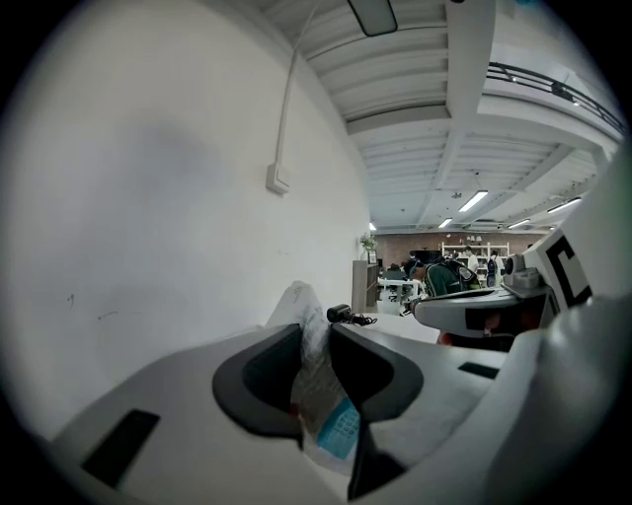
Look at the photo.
what depth is the crinkled white packet @ (318, 380) at
(in cm) Just the number.

8.7

Pick the farther one: the point at (287, 296) or the point at (341, 257).

point at (341, 257)

Camera-to-point at (335, 318) range? (in cm) Just the number.

64.1

Could you estimate how far the point at (433, 201) is from the camera? (in cm) Just the number.

289.9

Depth estimate for the point at (243, 286), please. (in cm) Just the number.

40.8

Say the depth of the point at (241, 309). (in cm) Just the number.

39.9

